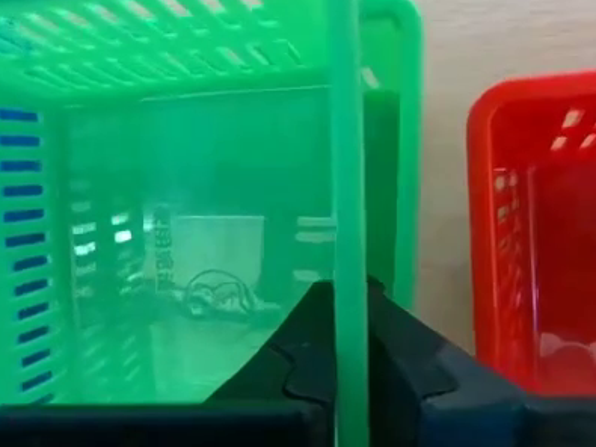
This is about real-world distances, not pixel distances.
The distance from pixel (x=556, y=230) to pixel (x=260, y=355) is 119 mm.
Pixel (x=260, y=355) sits 71 mm from the camera.
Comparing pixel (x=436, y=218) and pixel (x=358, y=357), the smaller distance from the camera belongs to pixel (x=358, y=357).
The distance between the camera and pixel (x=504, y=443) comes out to 42 mm.
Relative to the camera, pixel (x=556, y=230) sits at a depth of 152 mm.
